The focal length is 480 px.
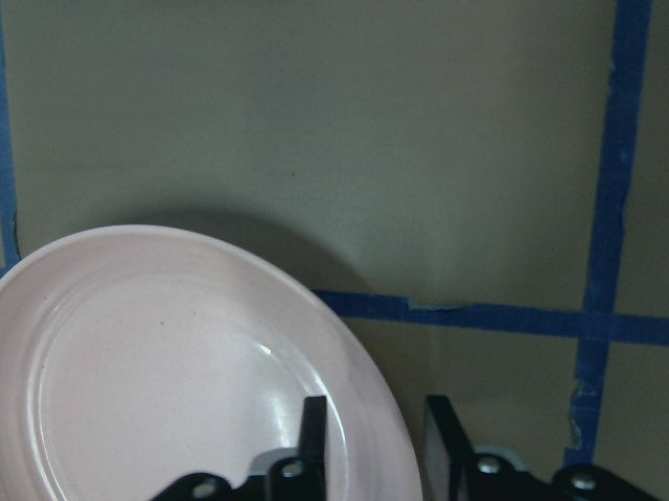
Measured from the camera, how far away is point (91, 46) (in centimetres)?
19.4

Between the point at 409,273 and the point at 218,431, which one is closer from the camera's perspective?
the point at 409,273

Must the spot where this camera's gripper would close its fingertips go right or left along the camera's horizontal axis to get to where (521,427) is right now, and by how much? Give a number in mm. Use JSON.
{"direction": "right", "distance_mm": 56}

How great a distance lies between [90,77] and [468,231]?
0.530 feet

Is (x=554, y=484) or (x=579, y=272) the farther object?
(x=579, y=272)

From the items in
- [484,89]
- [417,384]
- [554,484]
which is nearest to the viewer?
[554,484]

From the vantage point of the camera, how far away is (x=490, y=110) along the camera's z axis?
0.164 metres

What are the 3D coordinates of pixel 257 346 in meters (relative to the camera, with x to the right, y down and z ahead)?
(-0.032, 0.038, 0.194)

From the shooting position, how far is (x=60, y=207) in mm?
210

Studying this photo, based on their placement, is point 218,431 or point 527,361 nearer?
point 527,361

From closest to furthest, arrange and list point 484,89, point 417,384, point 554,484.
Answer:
1. point 554,484
2. point 484,89
3. point 417,384

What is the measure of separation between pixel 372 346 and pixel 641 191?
0.350 feet

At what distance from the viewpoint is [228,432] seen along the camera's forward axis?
20.5cm

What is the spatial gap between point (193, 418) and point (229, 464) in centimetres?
2.5

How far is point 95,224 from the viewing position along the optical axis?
0.208 metres

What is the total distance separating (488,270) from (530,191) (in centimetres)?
3.1

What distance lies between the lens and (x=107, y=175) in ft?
0.662

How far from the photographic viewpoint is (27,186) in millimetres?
212

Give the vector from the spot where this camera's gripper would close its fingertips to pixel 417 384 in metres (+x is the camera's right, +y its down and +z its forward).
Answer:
(0.018, -0.007, 0.026)

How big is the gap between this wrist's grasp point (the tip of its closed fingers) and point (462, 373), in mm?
42

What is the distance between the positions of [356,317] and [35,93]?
164 millimetres

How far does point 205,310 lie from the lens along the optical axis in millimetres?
196

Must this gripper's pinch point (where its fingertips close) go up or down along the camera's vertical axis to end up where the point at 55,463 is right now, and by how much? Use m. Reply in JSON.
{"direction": "down", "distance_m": 0.042}

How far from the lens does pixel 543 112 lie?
161mm

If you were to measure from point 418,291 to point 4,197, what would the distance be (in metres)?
0.186

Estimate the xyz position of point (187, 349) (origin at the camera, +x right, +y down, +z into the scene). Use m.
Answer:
(-0.062, 0.040, 0.202)

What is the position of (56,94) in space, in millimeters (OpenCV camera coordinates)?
(-116, -66, 201)
